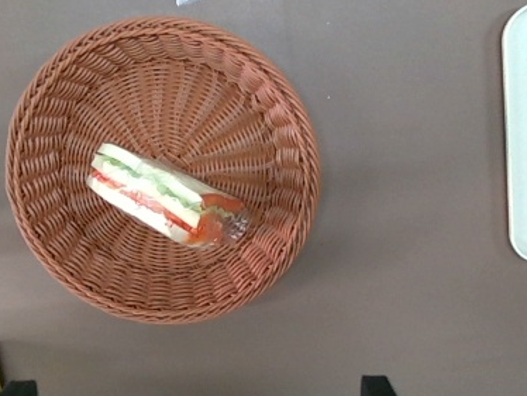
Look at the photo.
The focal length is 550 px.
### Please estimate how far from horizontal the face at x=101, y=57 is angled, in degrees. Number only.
62

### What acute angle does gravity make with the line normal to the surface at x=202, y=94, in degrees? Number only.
1

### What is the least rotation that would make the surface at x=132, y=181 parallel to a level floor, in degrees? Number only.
42

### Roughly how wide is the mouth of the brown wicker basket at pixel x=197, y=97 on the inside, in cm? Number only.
27.4

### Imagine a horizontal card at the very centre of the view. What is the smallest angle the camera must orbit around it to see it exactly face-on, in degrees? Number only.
13

